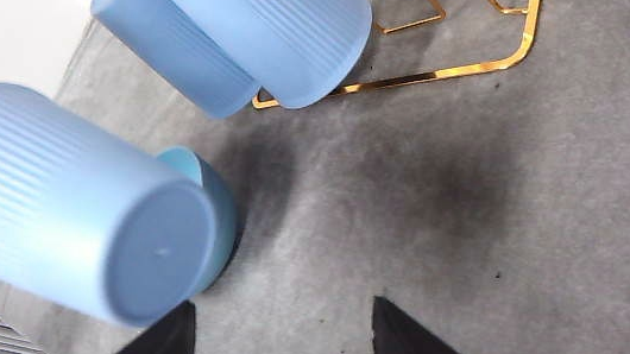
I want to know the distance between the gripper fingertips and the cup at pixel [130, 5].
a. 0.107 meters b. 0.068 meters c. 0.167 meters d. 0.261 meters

d. 0.261 meters

